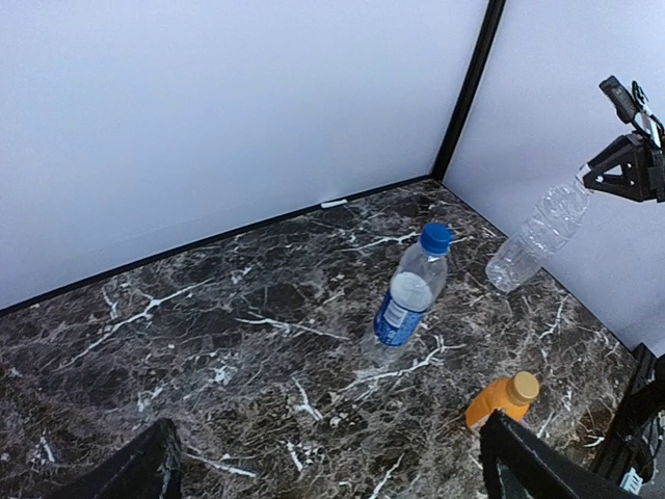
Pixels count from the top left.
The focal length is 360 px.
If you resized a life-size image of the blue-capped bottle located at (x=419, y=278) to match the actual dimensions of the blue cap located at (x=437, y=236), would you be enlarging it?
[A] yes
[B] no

B

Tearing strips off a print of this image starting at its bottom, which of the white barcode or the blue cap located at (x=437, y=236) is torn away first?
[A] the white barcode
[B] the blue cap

A

